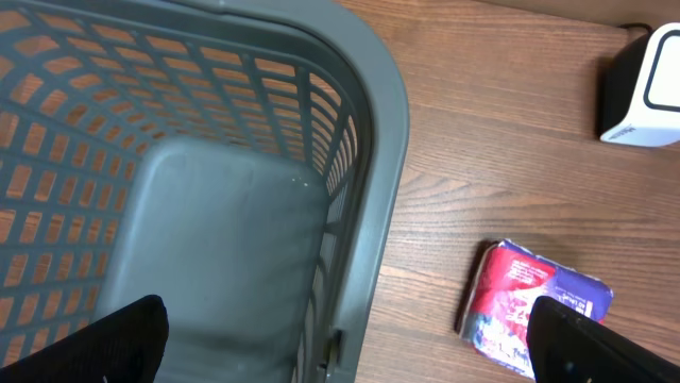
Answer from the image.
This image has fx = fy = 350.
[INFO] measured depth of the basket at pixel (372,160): 15.0 cm.
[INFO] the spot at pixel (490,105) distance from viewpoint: 45.3 cm.
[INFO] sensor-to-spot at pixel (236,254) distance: 40.8 cm.
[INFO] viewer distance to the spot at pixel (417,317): 41.9 cm.
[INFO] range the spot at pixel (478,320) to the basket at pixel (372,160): 30.6 cm.
